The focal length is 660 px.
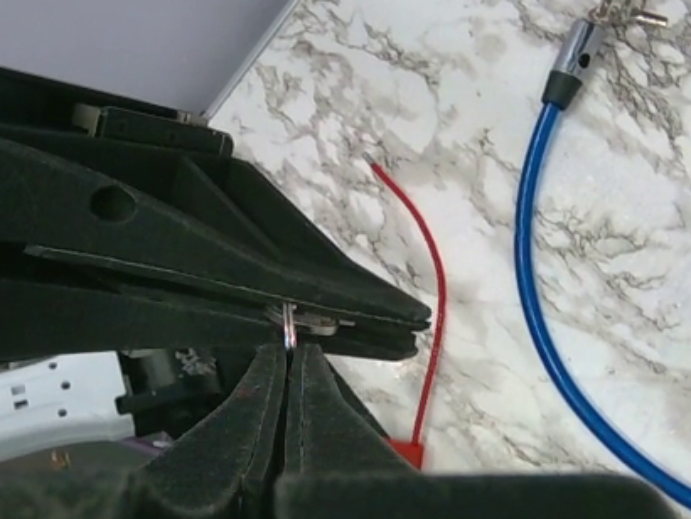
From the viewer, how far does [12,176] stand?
13.2cm

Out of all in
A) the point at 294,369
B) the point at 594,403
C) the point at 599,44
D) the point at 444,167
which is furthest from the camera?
the point at 444,167

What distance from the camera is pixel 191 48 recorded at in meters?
0.667

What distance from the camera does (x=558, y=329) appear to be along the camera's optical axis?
46.1 centimetres

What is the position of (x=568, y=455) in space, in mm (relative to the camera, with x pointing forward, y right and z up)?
(441, 148, -131)

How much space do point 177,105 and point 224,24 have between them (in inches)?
3.87

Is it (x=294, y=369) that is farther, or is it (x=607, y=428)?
(x=607, y=428)

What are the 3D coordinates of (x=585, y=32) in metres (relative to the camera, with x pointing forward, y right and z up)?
(0.473, 0.169, 0.160)

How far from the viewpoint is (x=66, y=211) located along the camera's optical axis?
0.457ft

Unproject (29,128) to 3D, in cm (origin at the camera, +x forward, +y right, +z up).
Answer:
(14.5, -7.0, 2.9)

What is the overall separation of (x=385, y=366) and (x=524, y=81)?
0.802 feet

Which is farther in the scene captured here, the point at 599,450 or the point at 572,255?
the point at 572,255

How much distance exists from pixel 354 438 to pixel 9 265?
9.5 centimetres

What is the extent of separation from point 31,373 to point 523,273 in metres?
0.343

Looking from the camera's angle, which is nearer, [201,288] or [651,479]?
[201,288]

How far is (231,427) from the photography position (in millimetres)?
93

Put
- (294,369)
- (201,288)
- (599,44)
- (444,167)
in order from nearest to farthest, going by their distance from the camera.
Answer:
1. (294,369)
2. (201,288)
3. (599,44)
4. (444,167)

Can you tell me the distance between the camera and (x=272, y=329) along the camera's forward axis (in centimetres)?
15.9

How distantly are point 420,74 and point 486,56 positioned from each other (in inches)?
2.23

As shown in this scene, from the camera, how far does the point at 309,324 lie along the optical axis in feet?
0.522

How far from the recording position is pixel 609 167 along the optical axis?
0.468m

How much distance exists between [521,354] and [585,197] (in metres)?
0.119

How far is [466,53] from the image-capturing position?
1.782 ft
